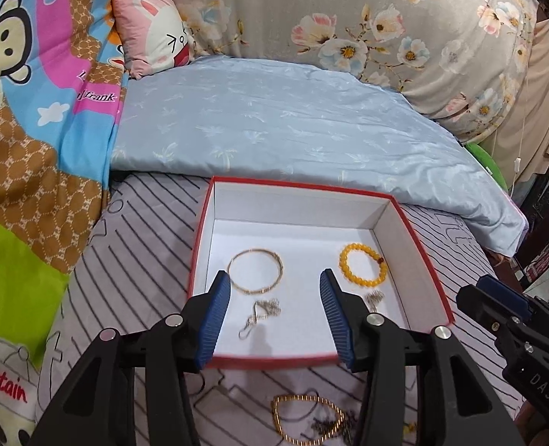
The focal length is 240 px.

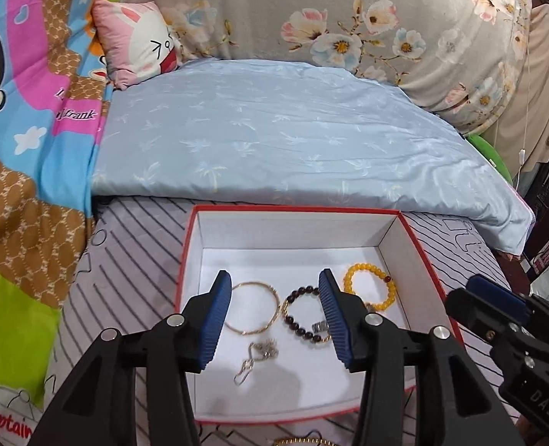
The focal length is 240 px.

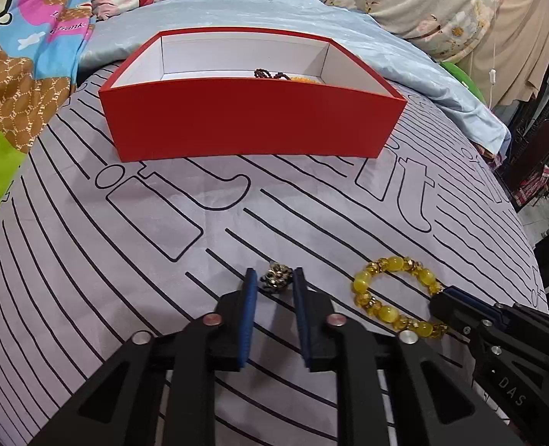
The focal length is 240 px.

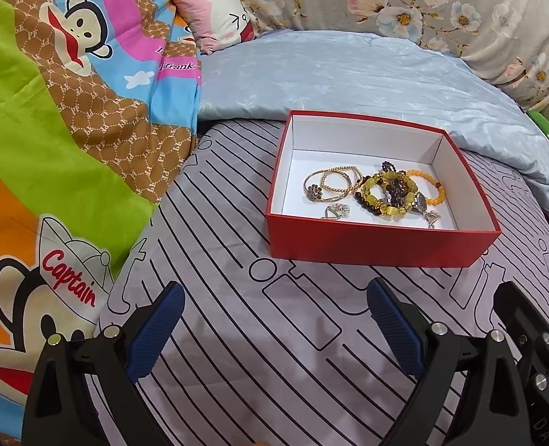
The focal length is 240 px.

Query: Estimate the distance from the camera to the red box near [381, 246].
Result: ~185 millimetres
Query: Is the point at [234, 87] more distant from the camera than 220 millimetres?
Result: yes
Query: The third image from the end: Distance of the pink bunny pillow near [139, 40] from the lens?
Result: ~479 millimetres
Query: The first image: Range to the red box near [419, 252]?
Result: ~226 millimetres
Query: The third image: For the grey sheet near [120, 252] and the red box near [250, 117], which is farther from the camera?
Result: the red box
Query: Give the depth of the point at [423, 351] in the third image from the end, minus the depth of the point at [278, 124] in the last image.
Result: -314 millimetres
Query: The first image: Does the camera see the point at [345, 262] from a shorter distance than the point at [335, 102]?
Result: yes
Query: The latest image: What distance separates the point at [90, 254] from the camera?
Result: ~200 millimetres
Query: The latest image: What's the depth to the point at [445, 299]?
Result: ~183 millimetres
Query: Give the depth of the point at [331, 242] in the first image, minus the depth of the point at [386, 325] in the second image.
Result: 223 millimetres
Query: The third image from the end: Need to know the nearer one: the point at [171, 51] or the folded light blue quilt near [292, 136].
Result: the folded light blue quilt near [292, 136]
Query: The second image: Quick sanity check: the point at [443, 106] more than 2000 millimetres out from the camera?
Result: no
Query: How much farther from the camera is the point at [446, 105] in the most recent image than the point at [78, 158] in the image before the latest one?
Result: 228 millimetres
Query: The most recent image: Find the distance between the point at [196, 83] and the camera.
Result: ~408 millimetres
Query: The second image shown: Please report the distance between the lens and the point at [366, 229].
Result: ~265 millimetres
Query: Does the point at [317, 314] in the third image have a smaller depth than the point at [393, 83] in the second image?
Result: yes
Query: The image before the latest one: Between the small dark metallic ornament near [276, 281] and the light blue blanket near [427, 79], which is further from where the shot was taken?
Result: the light blue blanket
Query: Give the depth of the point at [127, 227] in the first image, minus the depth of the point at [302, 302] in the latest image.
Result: 49 millimetres
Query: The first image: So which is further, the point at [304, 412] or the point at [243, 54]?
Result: the point at [243, 54]
